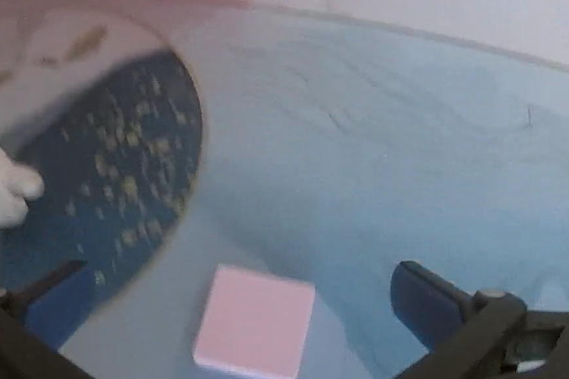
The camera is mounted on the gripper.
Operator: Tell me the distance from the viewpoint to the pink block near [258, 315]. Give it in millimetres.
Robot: 189 mm from the camera.
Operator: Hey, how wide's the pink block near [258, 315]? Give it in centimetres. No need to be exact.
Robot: About 4 cm.
